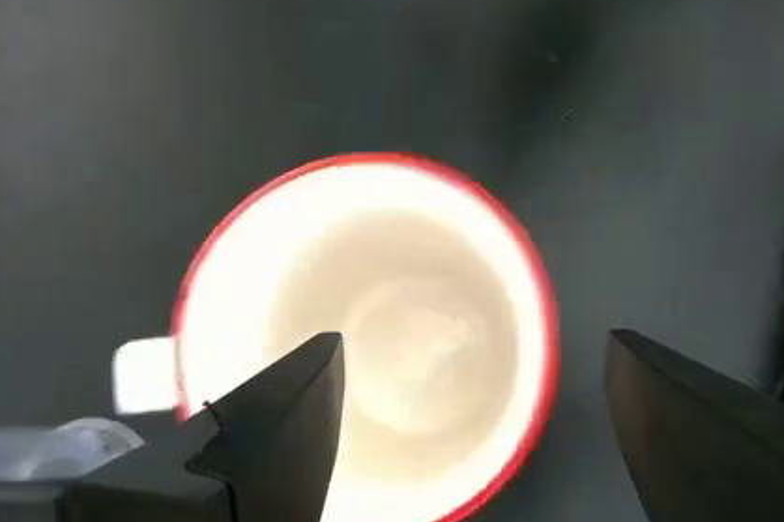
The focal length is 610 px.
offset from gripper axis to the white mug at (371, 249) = left: 2.1 centimeters, up: 0.2 centimeters
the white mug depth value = 15.4 centimeters
